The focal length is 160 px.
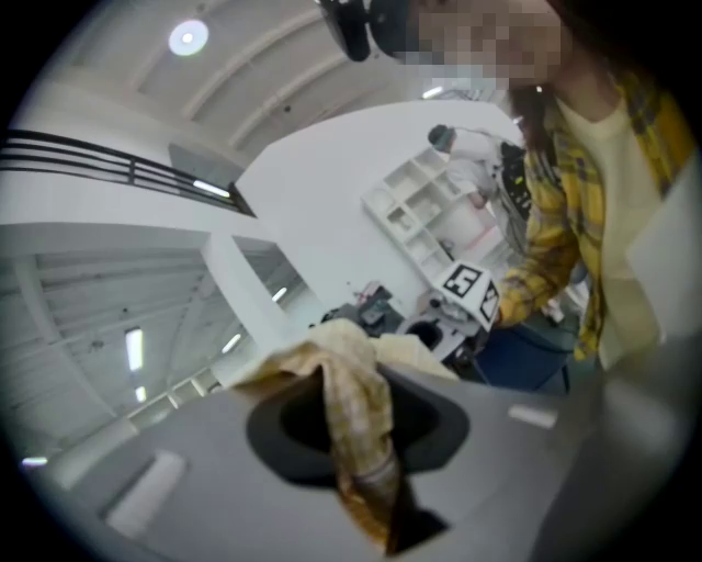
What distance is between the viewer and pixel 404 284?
181.7 centimetres

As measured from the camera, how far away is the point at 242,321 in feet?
3.712

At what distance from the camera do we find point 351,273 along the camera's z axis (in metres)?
1.914

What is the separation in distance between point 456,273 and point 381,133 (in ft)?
7.592

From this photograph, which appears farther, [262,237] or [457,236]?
[262,237]

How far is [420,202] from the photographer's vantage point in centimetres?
164.6

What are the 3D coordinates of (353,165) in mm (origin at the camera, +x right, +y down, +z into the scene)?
(18, -1406, 1752)

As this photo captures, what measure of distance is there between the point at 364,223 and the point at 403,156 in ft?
3.124

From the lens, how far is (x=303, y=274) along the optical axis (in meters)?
2.036

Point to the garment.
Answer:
[355,407]

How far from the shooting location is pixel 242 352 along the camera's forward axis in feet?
15.345

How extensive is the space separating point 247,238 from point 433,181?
79.29 inches

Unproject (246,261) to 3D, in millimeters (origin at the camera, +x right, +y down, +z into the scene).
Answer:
(-927, -171, 1294)

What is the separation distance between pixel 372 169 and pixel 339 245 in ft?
3.259

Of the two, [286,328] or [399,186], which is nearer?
[286,328]

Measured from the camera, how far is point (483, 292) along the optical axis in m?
0.184

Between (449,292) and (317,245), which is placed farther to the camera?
(317,245)

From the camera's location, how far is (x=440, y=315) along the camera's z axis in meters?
0.238
